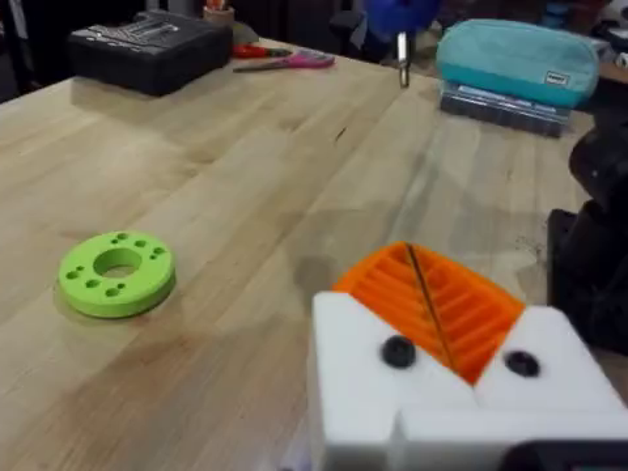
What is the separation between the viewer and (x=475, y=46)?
0.776 metres

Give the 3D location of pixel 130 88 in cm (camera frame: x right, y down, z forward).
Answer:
(-27.7, -22.1, 70.7)

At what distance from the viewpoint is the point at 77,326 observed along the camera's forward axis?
349 mm

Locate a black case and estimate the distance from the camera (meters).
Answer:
(149, 50), 0.673 meters

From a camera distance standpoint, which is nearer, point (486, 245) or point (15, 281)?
point (15, 281)

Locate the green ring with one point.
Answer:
[117,272]

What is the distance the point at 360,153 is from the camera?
0.633 meters

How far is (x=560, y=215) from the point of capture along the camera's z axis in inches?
21.48

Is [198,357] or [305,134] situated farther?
[305,134]

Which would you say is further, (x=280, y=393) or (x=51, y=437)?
(x=280, y=393)

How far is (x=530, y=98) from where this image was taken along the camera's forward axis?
2.553ft

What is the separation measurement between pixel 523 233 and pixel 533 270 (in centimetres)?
6.3

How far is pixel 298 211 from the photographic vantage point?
0.508 metres

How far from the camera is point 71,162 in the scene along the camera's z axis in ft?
1.735

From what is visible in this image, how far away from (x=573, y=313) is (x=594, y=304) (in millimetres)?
18

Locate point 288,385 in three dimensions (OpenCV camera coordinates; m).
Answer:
(-0.018, 0.105, 0.333)

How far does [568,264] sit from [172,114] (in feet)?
1.701

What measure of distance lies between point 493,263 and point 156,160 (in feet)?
1.279

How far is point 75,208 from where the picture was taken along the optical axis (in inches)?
18.26
